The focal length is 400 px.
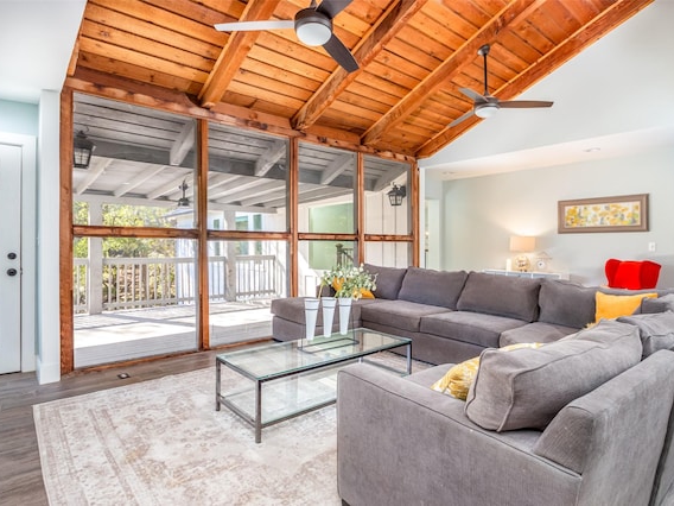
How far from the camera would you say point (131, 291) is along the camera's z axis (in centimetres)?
512

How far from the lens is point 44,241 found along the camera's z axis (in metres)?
3.42

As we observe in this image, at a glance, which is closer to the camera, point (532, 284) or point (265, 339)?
point (532, 284)

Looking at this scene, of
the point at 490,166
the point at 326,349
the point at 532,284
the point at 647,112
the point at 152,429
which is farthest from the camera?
the point at 490,166

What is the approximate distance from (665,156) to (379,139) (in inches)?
153

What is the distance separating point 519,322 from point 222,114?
3802 millimetres

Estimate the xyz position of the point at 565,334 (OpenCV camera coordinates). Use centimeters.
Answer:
(185, 66, 318)

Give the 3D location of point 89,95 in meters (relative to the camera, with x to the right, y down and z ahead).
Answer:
(-2.31, -1.47, 3.77)

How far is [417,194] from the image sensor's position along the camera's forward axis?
270 inches

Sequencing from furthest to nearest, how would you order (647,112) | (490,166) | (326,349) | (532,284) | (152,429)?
(490,166) → (647,112) → (532,284) → (326,349) → (152,429)

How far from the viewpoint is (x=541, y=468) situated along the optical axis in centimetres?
104

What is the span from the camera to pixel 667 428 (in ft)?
5.09

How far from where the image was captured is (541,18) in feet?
14.6

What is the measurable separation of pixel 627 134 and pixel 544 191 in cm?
190

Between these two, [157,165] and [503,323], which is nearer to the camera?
[503,323]

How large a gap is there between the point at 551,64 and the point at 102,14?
5.08 m

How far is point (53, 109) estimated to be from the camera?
11.3 feet

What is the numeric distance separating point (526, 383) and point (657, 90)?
4.92 meters

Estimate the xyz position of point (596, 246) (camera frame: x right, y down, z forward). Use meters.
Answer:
(3.92, -0.10, 5.94)

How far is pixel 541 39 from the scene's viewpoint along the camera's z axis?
4826 mm

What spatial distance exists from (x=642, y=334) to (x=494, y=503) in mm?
1010

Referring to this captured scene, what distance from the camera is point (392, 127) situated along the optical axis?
18.9 ft

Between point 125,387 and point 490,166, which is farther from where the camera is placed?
point 490,166
